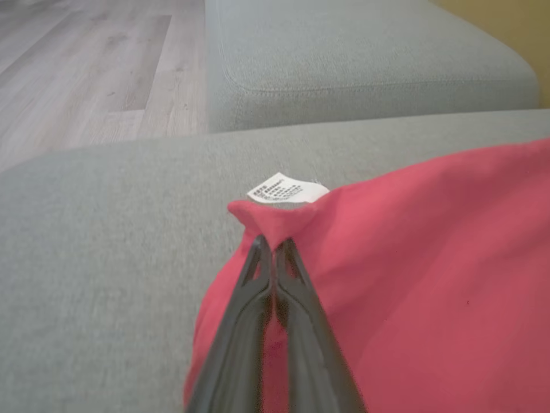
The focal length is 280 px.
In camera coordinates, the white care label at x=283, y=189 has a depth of 19.5 cm.
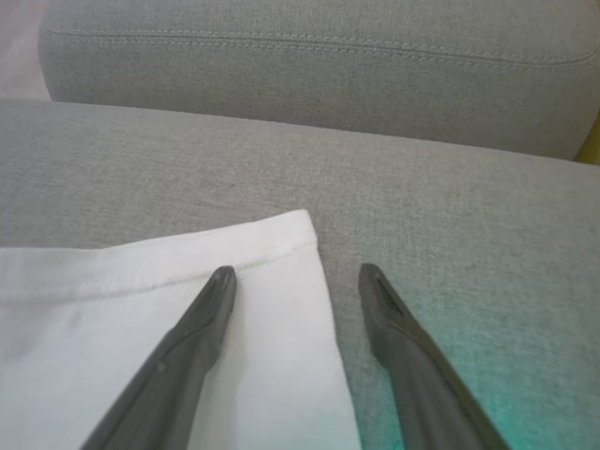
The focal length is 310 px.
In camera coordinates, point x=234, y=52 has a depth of 26.6 cm.
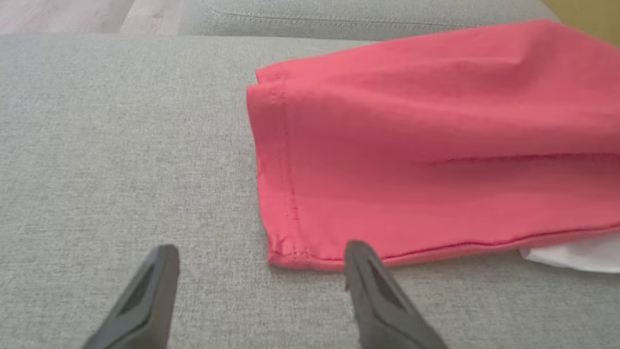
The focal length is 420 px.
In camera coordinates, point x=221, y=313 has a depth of 15.5 cm.
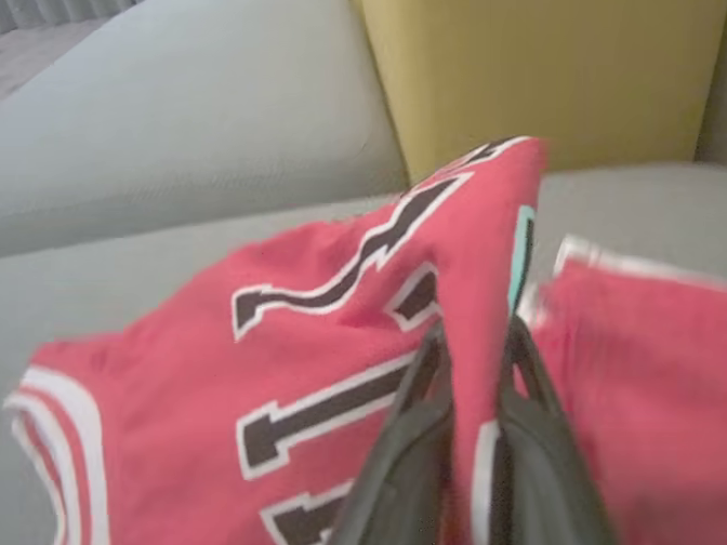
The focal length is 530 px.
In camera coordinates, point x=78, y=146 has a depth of 63.6 cm.
